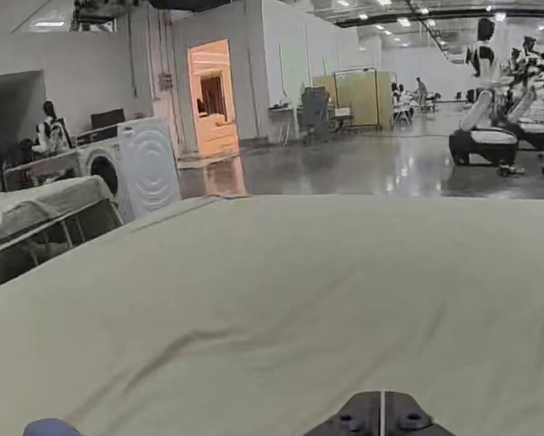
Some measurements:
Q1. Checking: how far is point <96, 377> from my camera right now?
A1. 0.467 metres, roughly.

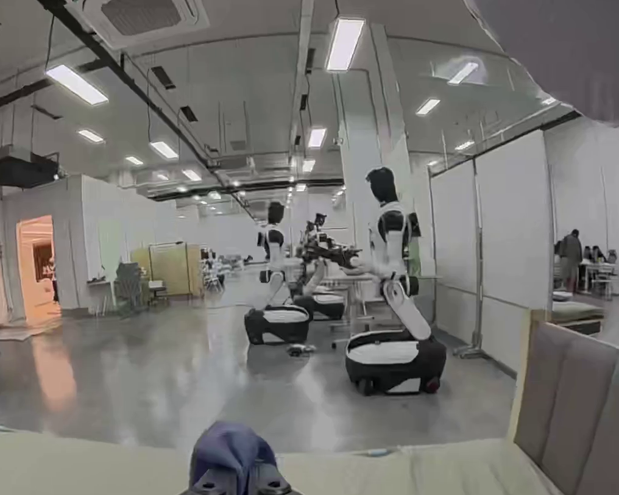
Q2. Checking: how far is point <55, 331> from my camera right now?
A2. 4.640 metres, roughly.

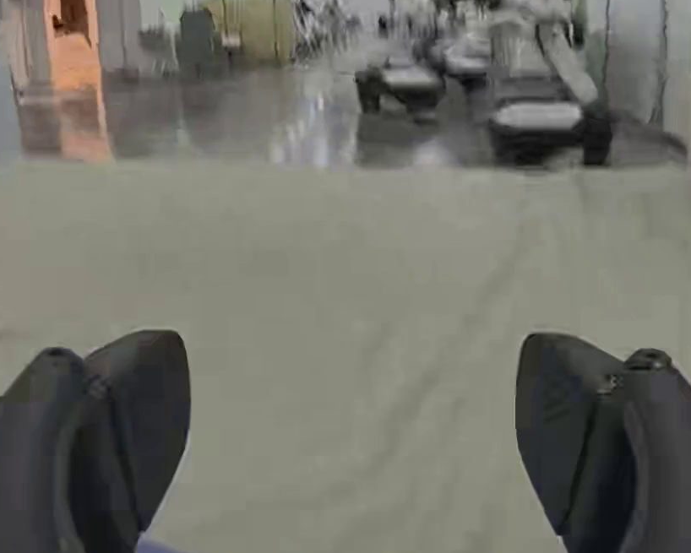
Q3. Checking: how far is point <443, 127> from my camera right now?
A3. 3.355 metres, roughly.

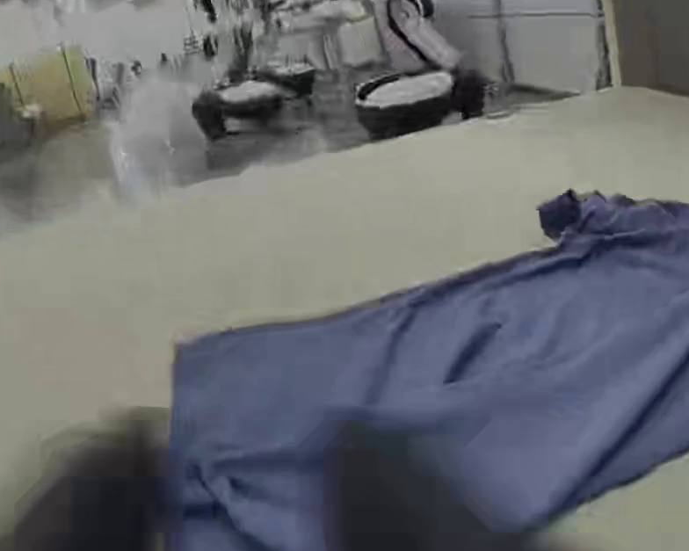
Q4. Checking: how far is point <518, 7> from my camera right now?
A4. 2.941 metres, roughly.

